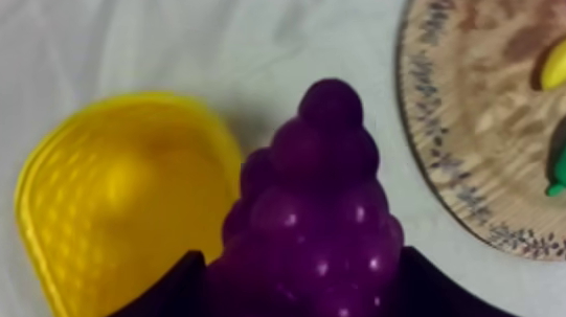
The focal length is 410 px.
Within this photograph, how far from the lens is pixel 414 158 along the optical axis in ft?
1.106

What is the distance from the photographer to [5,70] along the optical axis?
38.2cm

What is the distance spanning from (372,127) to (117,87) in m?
0.244

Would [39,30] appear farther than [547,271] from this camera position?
Yes

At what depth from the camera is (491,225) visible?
0.322 metres

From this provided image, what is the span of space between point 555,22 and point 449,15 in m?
0.114

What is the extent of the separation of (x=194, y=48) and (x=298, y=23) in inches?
3.87

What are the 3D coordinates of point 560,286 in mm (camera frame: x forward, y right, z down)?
(319, 276, 127)

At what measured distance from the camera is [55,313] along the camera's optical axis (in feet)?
0.863

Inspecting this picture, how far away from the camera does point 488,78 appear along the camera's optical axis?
321 millimetres

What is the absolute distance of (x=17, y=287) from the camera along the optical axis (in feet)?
1.294

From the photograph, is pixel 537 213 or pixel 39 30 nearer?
pixel 537 213

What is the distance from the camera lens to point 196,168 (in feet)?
1.145

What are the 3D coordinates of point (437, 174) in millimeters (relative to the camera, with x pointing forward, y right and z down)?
(327, 131, 13)

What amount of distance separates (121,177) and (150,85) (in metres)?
0.090

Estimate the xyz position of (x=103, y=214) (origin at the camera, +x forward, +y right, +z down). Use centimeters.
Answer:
(34.0, -16.4, 5.1)

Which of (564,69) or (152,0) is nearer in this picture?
(564,69)

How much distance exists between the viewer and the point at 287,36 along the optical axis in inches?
13.63

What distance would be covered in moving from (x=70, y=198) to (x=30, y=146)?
14.0 centimetres

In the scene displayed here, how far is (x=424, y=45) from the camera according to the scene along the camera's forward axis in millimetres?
322

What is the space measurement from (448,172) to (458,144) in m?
0.025
